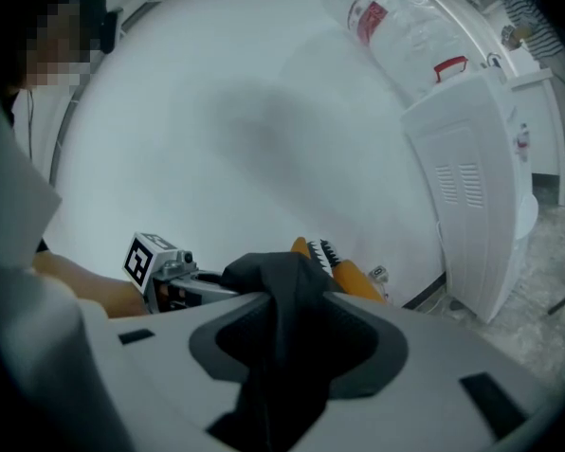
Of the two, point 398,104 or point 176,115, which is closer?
point 398,104

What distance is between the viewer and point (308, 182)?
0.387 metres

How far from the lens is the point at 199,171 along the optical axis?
0.393 meters

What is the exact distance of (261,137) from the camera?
363 millimetres

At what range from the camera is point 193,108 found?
343 millimetres

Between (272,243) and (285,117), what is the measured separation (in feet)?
1.211

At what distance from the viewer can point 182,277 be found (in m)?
0.205

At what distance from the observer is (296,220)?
0.414 meters

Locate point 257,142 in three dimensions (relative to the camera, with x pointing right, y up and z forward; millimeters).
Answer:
(-74, 235, 367)

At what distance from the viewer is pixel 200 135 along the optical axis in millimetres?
366

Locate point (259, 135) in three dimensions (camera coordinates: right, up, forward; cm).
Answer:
(-6.9, 25.4, 36.2)

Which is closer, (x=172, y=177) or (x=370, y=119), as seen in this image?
(x=370, y=119)

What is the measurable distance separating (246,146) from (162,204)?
35.7 cm

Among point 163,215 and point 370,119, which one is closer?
point 370,119

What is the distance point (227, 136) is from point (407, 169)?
0.566m

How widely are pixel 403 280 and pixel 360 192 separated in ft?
1.331

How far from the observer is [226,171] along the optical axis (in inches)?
15.33

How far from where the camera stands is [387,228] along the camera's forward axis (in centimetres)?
39.9

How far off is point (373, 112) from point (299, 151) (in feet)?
0.884

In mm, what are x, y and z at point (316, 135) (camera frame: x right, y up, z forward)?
(92, 256, 351)

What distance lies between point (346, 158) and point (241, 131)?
31.4cm
